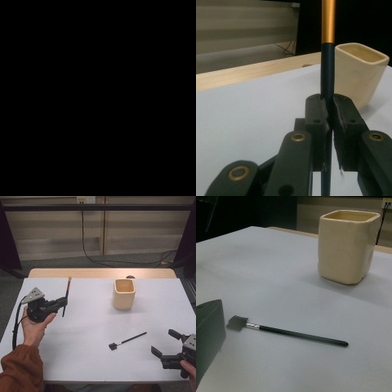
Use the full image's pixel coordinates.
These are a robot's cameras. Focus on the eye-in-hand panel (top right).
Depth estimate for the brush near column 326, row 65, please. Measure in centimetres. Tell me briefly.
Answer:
The depth is 8.5 cm.
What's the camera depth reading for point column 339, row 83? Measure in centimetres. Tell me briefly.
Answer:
31.6 cm from the camera.
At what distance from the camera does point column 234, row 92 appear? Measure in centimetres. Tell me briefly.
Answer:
It's about 34.5 cm away.
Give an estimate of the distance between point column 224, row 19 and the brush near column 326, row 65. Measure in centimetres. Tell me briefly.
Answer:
It's about 148.3 cm.
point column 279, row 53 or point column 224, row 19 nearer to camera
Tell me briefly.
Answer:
Point column 224, row 19, I think.
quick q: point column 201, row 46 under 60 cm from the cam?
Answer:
no
